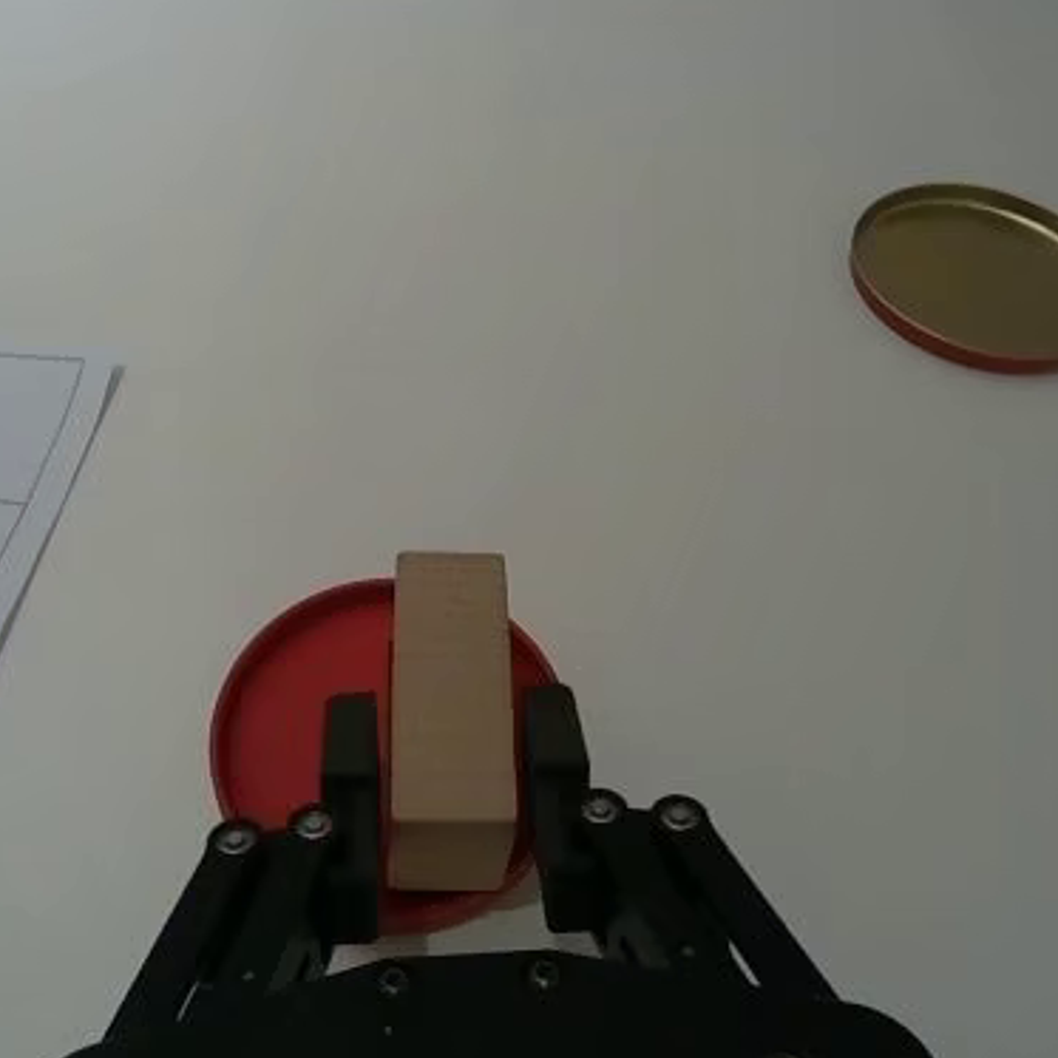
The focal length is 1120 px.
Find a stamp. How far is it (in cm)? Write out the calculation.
Pixel: (452, 707)
Edge pixels: (451, 890), (456, 555)
Span in pixels = √((456 - 451)² + (890 - 555)²) = 335 px
Physical span ≈ 5.0 cm
Distance from the camera = focal length × physical span / span in pixels = 1120 × 5.0 / 335 = 16.7 cm
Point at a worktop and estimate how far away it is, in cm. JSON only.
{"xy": [370, 182], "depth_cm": 31.1}
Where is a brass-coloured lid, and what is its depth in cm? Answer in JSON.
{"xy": [982, 273], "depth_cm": 29.1}
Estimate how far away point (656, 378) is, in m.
0.270
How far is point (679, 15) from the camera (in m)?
0.359
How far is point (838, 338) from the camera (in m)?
0.279
